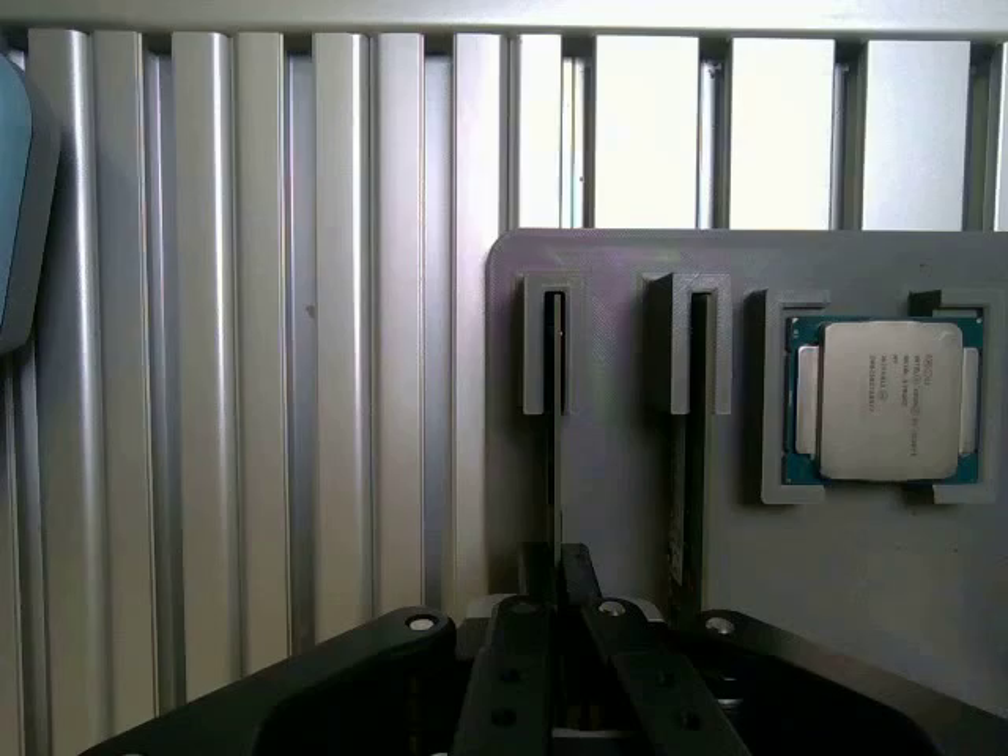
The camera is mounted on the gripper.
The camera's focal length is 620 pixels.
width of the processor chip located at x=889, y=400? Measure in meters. 0.039m
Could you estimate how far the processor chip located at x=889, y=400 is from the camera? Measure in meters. 0.161m
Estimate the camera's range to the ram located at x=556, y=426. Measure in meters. 0.153m
